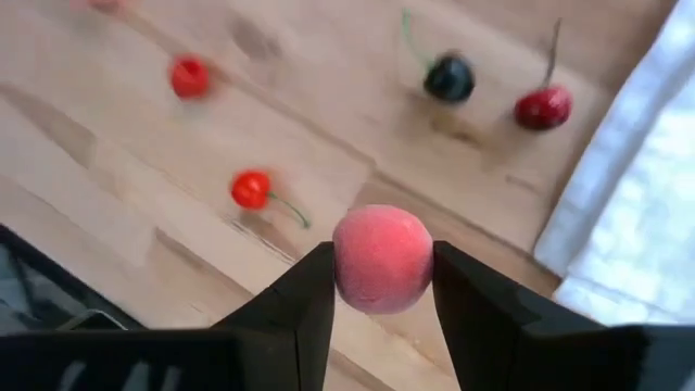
The depth of pixel 141,295 minus the depth of pixel 209,98 comes out to 6.2 centimeters.
The depth of pixel 189,256 minus the depth of pixel 432,274 comes out to 16.6 centimeters.
The depth of pixel 325,136 minus the depth of pixel 624,164 comes out to 4.8 centimeters.
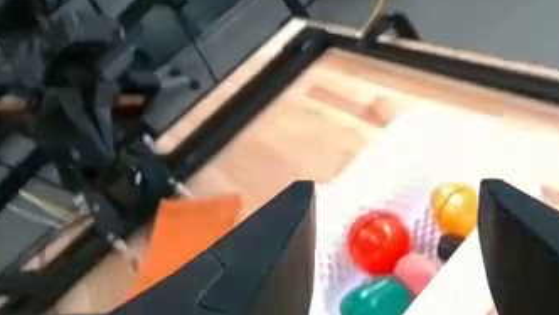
The depth of pixel 191,27 minus the depth of pixel 268,223 comes out to 383.3 centimeters.
The depth of pixel 91,187 minus the depth of pixel 551,218 comes out to 69.0 centimeters.
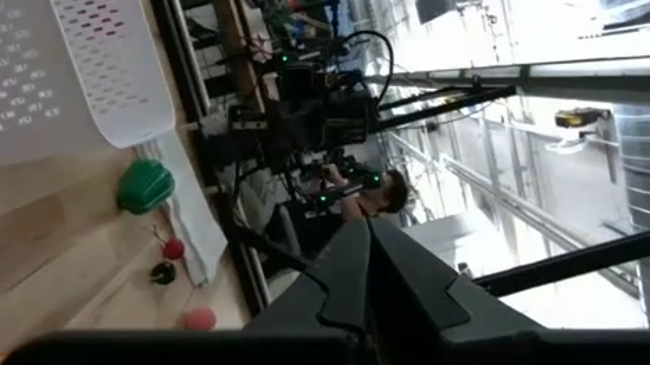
The depth of pixel 460,203 minus the depth of pixel 31,349 comes out to 499.9 centimeters.
The depth of pixel 254,47 minus the depth of pixel 181,35 comes out to 105.5 centimeters.
